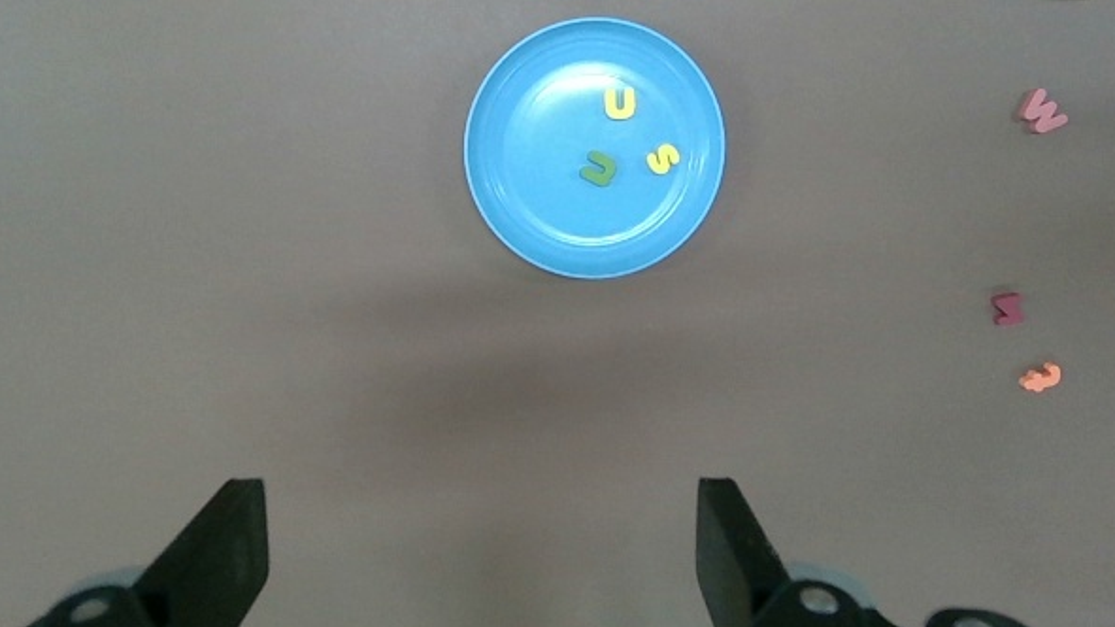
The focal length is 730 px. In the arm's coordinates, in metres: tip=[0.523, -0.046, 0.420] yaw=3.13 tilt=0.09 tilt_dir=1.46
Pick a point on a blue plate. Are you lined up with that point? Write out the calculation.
Blue plate: pixel (546, 214)
Going straight down, the gripper lands at: (522, 201)
Error right in the image ≈ 0.019 m
Error up in the image ≈ -0.011 m
Image right, in the arm's axes = (cos(yaw), sin(yaw)) = (cos(3.13), sin(3.13)) = (-1.000, 0.012)
Image up, in the arm's axes = (-sin(yaw), cos(yaw)) = (-0.012, -1.000)
Move = error right · image right + error up · image up = 0.019 · (-1.000, 0.012) + (-0.011) · (-0.012, -1.000) = (-0.019, 0.011) m
Target = tip + move = (0.523, -0.046) + (-0.019, 0.011) = (0.504, -0.035) m
Length of the move = √((-0.019)² + 0.011²) = 0.022 m
Lined up (within 0.02 m)? 0.022 ≥ 0.02, so no
